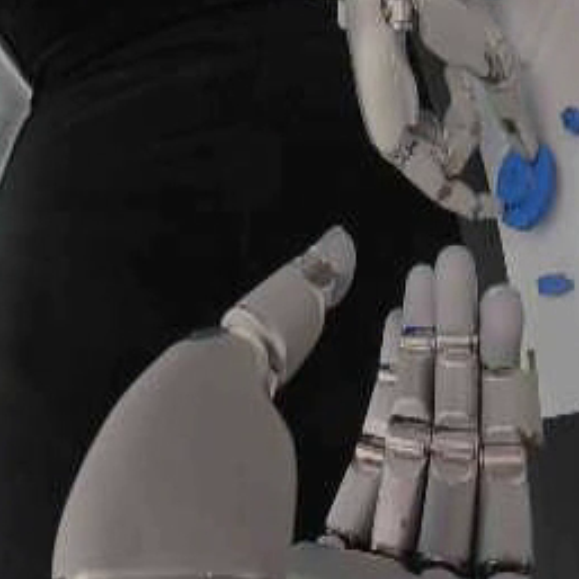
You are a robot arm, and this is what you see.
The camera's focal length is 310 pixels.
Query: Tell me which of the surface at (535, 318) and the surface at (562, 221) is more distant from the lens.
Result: the surface at (535, 318)
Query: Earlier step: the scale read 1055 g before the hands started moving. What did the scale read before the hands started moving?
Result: The scale read 1055 g.
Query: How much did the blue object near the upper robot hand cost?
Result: I can't tell its cost from the photo.
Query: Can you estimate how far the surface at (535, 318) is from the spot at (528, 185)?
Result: 3.7 inches
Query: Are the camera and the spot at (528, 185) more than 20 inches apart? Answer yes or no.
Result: no
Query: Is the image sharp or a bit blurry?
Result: A bit blurry.
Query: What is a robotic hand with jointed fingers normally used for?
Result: It is normally used for grasping and handling objects.
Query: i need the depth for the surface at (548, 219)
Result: 7.9 inches
